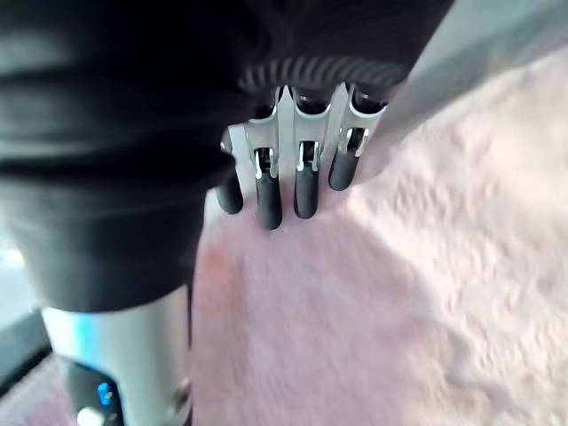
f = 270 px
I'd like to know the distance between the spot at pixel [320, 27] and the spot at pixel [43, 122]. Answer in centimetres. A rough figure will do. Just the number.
6

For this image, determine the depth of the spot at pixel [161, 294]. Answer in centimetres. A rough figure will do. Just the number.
6

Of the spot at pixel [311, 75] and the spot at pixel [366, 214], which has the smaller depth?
spot at pixel [311, 75]

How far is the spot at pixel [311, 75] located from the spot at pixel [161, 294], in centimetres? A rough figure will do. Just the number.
7

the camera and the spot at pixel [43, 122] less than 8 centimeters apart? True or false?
true

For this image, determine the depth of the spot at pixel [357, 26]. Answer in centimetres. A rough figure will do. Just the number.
6

